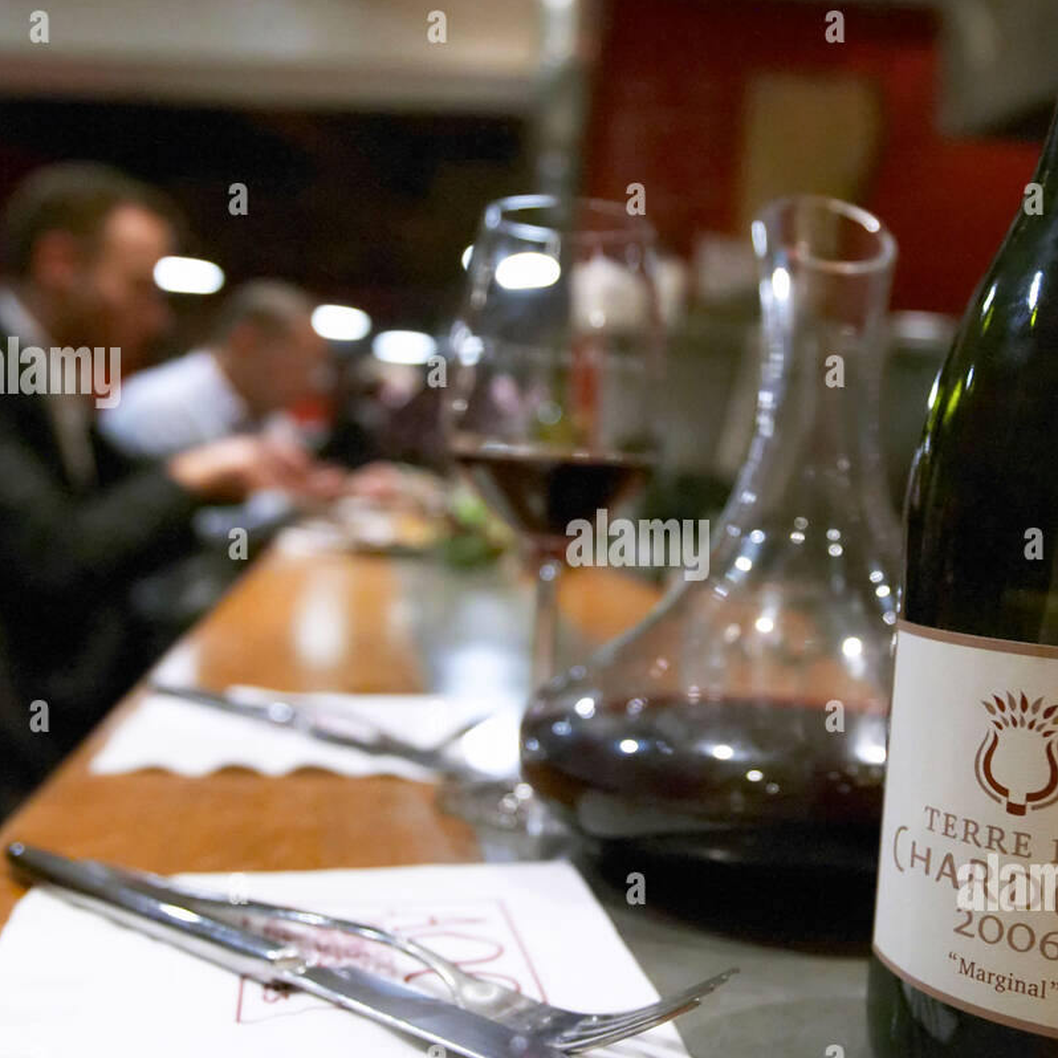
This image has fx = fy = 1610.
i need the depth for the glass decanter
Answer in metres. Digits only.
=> 0.543
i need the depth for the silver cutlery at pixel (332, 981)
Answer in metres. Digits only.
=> 0.411
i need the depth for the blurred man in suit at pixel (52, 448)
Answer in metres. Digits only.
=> 1.924
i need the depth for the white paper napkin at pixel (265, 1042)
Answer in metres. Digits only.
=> 0.392
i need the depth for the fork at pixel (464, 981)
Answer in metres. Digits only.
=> 0.415
